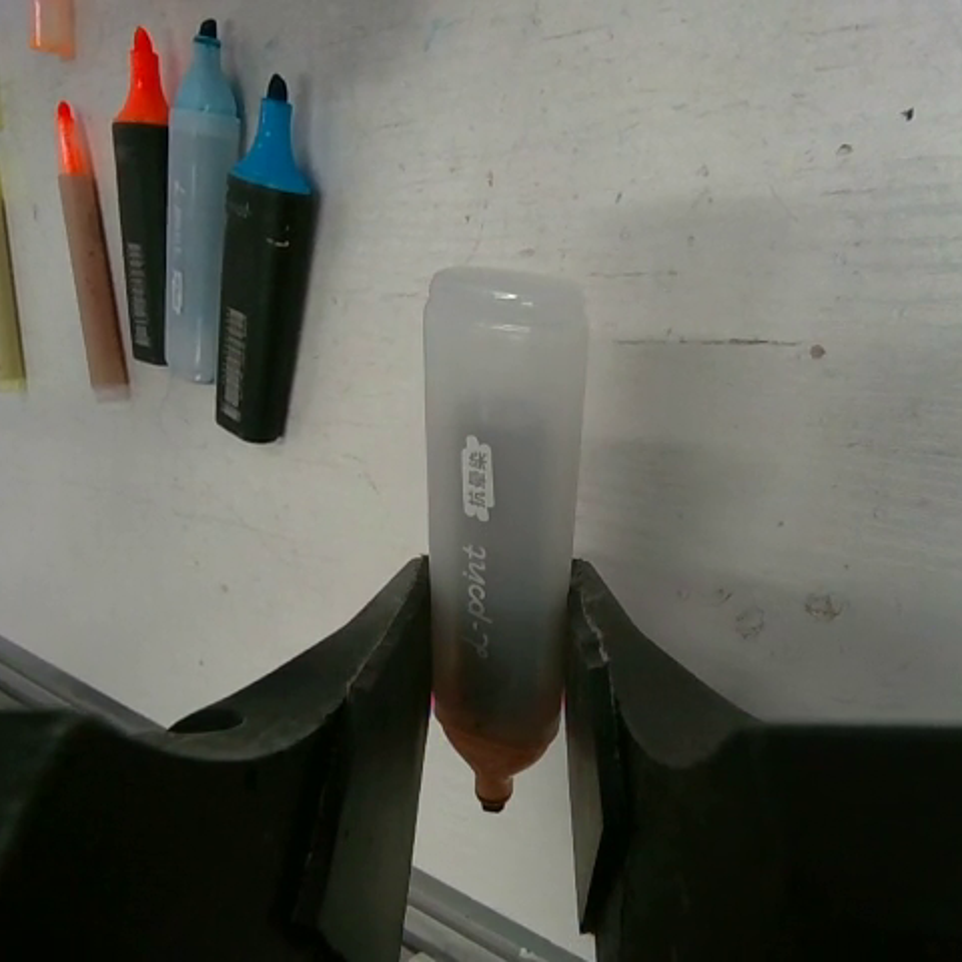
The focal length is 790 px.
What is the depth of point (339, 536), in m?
0.231
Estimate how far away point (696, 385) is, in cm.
15.8
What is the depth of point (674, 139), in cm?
15.3
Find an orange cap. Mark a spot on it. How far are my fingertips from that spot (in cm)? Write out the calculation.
Where the fingertips would meet: pixel (502, 580), depth ≈ 14.9 cm
Orange cap: pixel (145, 105), depth ≈ 23.4 cm
Forward = object depth - fingertip depth = 23.4 - 14.9 = 8.5 cm
Right of the fingertips ≈ -11.1 cm
Down from the fingertips ≈ -13.3 cm
Distance = √(forward² + right² + down²) = √(8.5² + (-11.1)² + (-13.3)²) = 19.3 cm
